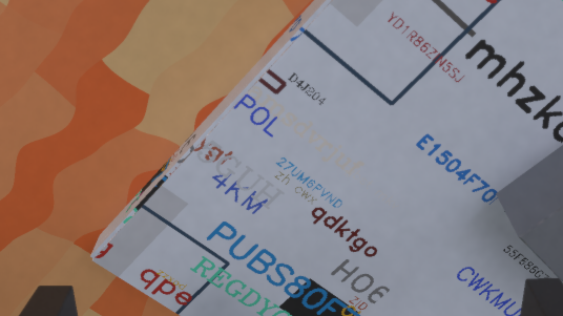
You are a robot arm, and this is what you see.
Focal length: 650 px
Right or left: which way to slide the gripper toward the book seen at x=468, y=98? right
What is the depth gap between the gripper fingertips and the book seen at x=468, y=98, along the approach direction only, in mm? 47
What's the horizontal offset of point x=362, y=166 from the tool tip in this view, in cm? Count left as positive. -1.7
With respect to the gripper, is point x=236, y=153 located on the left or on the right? left
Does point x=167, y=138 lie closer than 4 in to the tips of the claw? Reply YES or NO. YES
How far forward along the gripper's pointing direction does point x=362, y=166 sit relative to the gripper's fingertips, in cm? 4.8
